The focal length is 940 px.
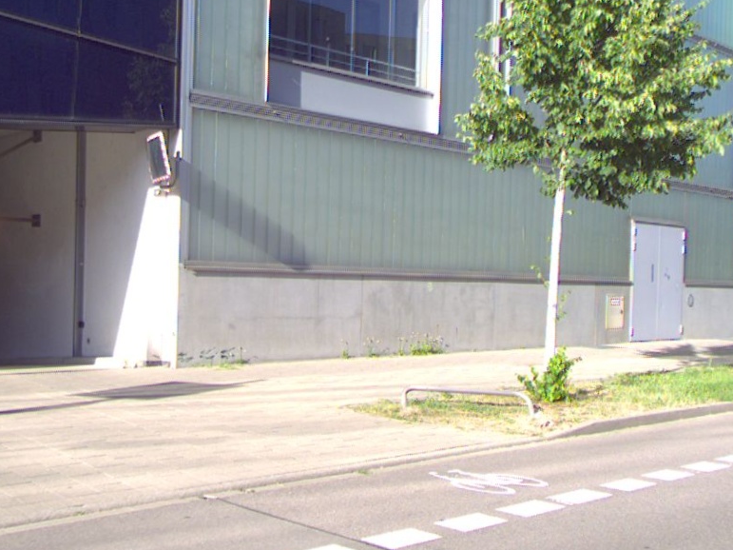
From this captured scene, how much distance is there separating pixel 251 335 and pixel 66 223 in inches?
143

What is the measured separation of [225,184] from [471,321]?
6150mm

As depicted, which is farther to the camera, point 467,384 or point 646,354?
point 646,354

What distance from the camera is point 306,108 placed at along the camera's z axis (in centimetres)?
1492

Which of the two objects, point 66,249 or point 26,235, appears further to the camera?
point 26,235

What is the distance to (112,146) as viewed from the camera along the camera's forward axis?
1386 centimetres

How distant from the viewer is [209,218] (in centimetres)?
1371

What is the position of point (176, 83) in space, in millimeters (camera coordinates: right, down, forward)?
(-2686, -2585, 13031)

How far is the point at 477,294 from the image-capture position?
18.2m

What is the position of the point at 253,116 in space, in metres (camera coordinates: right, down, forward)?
(-1.74, -2.32, 14.27)

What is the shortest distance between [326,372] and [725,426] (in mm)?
5113

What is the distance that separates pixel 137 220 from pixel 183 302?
53.3 inches

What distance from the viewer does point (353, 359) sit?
15.4 meters

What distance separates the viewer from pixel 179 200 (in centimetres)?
1320

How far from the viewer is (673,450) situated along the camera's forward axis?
9.61m

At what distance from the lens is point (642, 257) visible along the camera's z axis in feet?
74.8

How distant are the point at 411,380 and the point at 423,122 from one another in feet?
18.4

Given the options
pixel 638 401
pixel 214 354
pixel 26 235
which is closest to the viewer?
pixel 638 401

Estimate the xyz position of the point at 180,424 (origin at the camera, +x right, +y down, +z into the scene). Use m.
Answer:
(-1.82, 1.41, 9.03)

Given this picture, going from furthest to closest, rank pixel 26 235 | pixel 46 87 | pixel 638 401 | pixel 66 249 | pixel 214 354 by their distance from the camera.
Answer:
pixel 26 235, pixel 66 249, pixel 214 354, pixel 638 401, pixel 46 87

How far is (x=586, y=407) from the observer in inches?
470

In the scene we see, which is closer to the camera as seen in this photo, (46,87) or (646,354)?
(46,87)

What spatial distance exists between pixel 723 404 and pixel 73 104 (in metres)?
9.32
